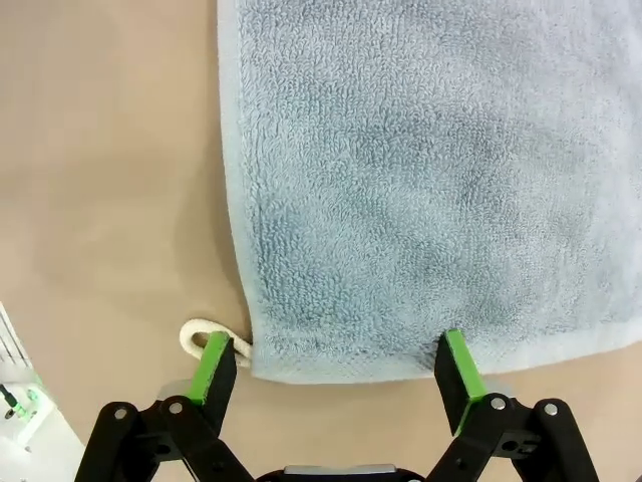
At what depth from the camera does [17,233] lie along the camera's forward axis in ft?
0.41

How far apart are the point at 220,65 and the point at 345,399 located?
0.482ft

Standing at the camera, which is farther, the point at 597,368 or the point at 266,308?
the point at 597,368

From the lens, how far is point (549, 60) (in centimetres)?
9.9

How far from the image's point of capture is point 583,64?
98 mm

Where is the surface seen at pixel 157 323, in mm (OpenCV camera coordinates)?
(-70, 32, 143)

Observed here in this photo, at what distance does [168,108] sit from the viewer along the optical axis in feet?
0.35

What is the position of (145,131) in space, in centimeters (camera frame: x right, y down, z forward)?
(-6.0, -4.0, 11.1)

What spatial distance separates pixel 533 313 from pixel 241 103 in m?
0.14

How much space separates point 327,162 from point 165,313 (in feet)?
0.30

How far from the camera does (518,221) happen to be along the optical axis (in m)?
0.12

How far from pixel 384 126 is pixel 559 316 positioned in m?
0.12

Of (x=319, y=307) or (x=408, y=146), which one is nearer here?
(x=408, y=146)

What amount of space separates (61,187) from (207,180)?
0.07 m

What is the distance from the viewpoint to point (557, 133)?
0.360 feet

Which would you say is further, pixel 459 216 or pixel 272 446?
pixel 272 446

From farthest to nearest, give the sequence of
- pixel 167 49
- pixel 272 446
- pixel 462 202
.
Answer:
pixel 272 446 > pixel 462 202 > pixel 167 49

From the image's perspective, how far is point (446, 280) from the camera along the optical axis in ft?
0.44

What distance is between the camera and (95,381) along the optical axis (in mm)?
160

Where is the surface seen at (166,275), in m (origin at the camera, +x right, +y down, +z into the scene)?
(-0.061, 0.010, 0.133)

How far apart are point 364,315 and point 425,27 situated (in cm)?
10.6

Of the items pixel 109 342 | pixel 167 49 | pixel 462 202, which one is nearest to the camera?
pixel 167 49

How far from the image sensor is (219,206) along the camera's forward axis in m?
0.12
